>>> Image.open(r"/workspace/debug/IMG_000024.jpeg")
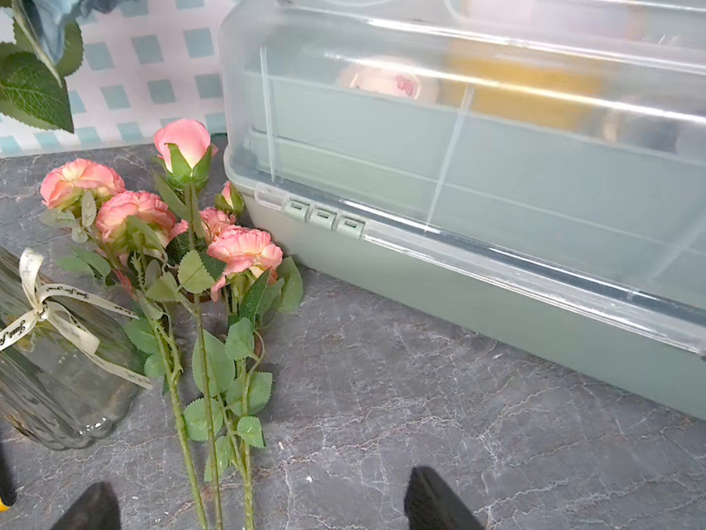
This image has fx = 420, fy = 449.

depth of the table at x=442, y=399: 34.8 centimeters
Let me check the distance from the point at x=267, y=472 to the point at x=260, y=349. 9.3 centimeters
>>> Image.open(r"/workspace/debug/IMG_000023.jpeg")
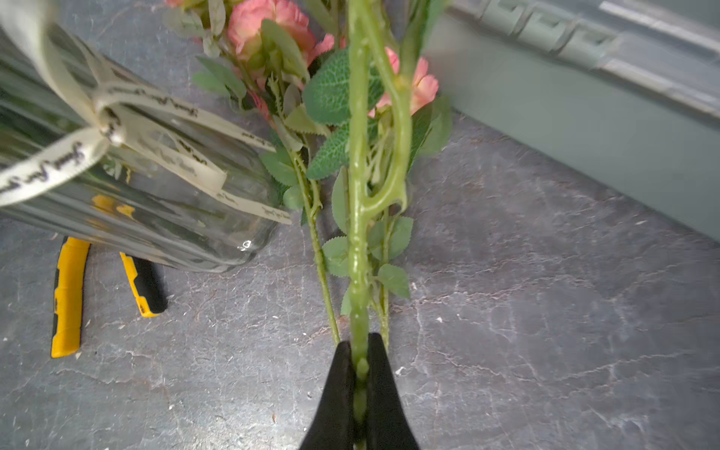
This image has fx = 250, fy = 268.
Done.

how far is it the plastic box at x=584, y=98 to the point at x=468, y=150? 8.6 centimeters
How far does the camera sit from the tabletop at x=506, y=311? 19.5 centimeters
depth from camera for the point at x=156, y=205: 12.9 centimeters
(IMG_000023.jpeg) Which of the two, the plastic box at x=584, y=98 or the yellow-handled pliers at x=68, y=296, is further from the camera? The yellow-handled pliers
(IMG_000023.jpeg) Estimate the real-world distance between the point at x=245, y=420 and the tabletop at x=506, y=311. 21.7 centimeters
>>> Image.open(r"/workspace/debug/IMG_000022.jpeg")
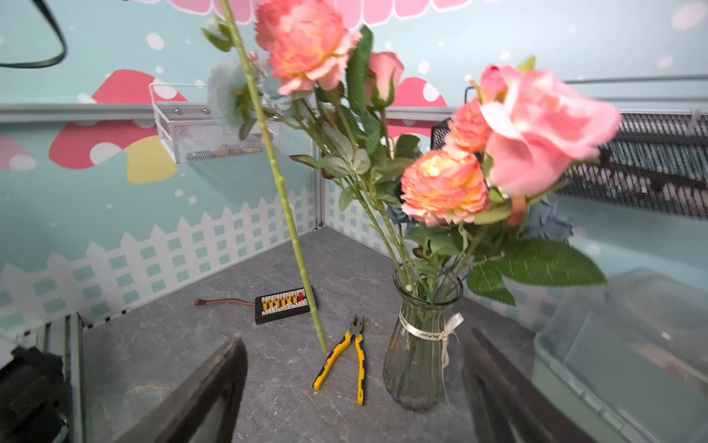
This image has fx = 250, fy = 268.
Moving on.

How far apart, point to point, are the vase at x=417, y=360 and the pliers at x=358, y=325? 20.4 centimeters
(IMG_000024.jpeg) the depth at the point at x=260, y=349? 35.5 centimeters
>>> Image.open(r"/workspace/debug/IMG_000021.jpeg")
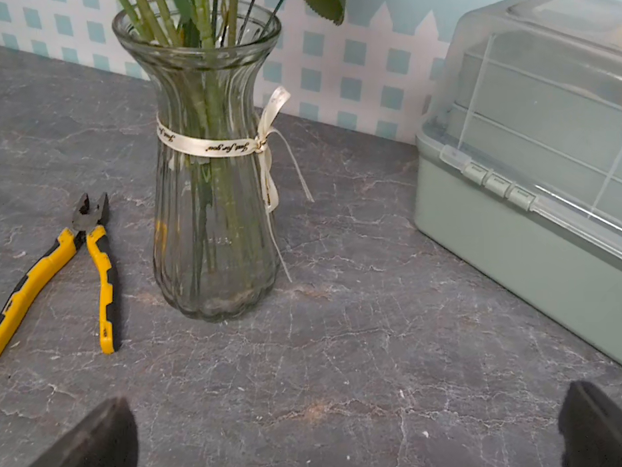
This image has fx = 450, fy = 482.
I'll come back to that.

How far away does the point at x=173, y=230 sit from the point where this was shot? 32.8 centimeters
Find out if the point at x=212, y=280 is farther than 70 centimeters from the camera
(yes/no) No
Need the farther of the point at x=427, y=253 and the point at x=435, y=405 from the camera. The point at x=427, y=253
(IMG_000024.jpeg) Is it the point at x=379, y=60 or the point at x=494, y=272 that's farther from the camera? The point at x=494, y=272
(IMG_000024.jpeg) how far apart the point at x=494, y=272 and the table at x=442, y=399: 11.7 centimeters
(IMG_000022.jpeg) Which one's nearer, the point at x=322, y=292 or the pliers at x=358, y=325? The pliers at x=358, y=325
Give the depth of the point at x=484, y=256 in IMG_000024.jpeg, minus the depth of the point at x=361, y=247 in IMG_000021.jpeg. -17.0 centimeters
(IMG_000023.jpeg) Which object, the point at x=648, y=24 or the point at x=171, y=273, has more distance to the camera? The point at x=171, y=273
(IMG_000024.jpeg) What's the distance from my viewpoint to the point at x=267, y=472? 30.6 centimeters
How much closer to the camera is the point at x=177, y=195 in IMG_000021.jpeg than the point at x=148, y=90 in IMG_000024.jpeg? 17.5 centimeters
